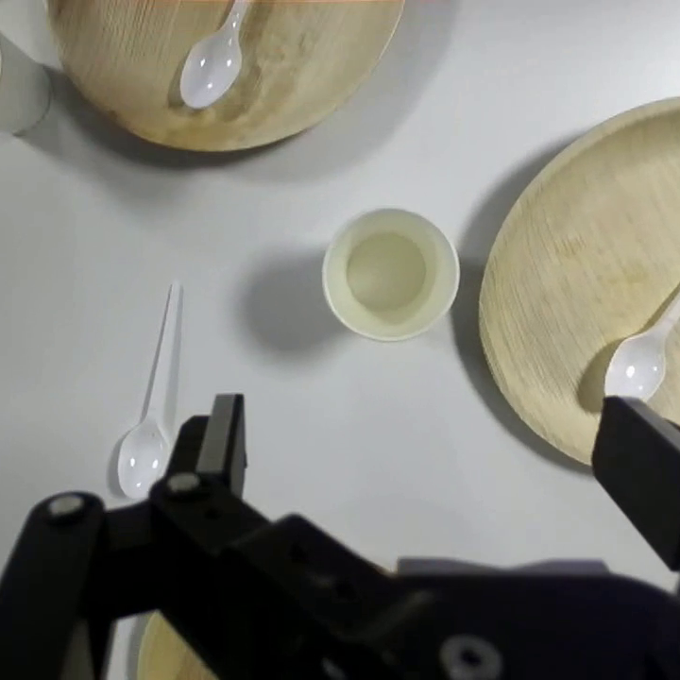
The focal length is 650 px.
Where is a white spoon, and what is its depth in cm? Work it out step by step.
Pixel: (212, 59)
Endpoints: (198, 42), (241, 64)
Span in the image = sqrt((241 - 198)^2 + (64 - 42)^2) = 48 px
Real span: about 3.3 cm
Distance from the camera = focal length * real span / span in the image = 650 * 3.3 / 48 = 44.7 cm
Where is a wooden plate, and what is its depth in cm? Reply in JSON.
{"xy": [620, 211], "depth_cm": 42.9}
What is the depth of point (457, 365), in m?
0.461
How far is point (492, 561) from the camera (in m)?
0.477
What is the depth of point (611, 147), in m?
0.411
